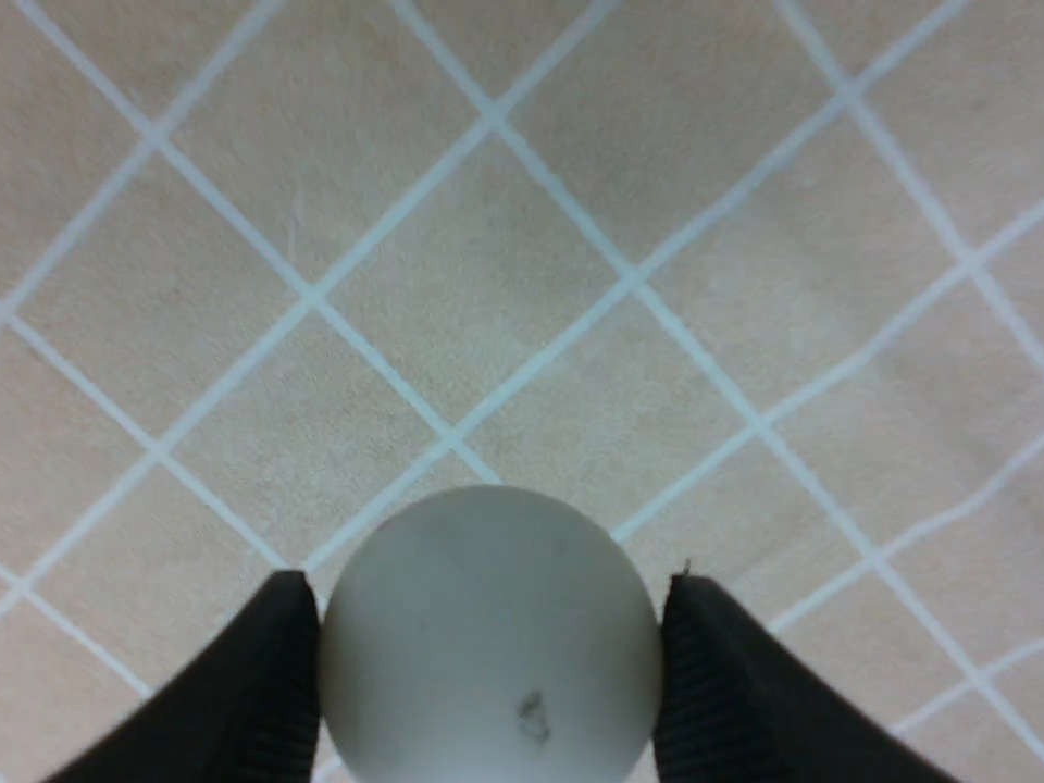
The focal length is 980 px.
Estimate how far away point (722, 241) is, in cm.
17.4
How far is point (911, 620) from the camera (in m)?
0.20
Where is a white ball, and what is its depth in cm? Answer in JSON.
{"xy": [491, 645], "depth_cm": 9.4}
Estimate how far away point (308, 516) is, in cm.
20.1
